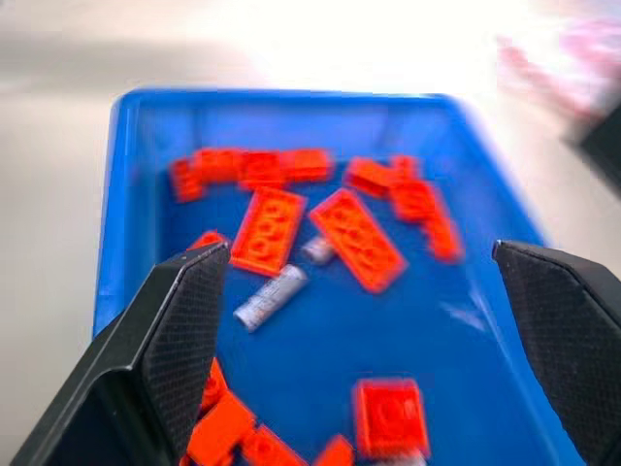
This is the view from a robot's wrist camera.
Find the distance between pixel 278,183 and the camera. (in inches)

11.0in

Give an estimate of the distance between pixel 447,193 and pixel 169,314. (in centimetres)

26.5cm

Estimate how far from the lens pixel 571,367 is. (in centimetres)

7.1cm

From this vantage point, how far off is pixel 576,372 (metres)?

0.070m

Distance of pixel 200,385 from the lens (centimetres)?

7.7cm

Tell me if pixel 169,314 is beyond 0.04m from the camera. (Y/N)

Y

